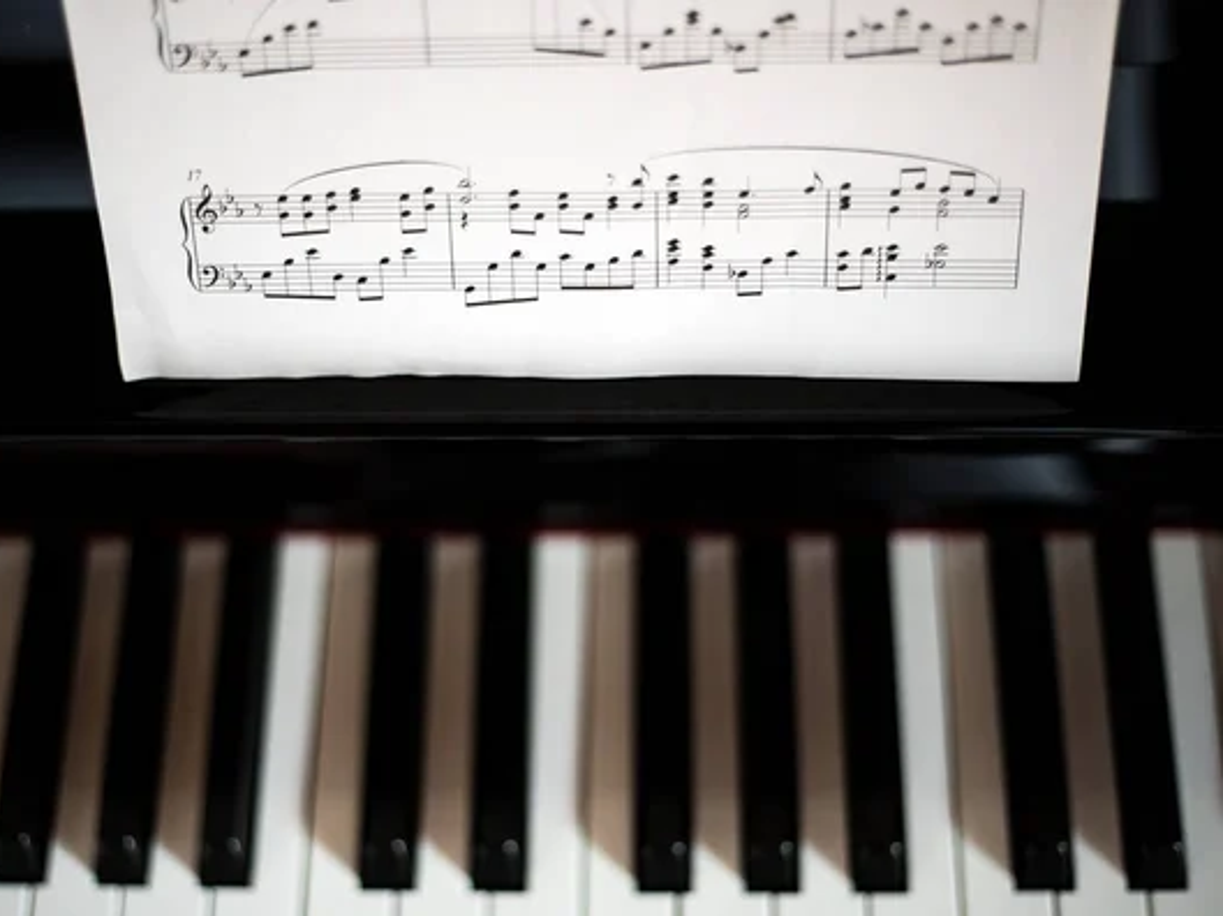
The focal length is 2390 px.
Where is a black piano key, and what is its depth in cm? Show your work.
Position in the image: (870, 715)
Edges: (861, 535), (879, 891)
Apparent size = √((879 - 861)² + (891 - 535)²) = 356 px
Real size ≈ 9.2 cm
Distance from the camera = focal length × real size / apparent size = 2390 × 9.2 / 356 = 61.8 cm
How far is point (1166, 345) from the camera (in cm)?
59.5
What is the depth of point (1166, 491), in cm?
60.8
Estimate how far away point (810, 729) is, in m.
0.622
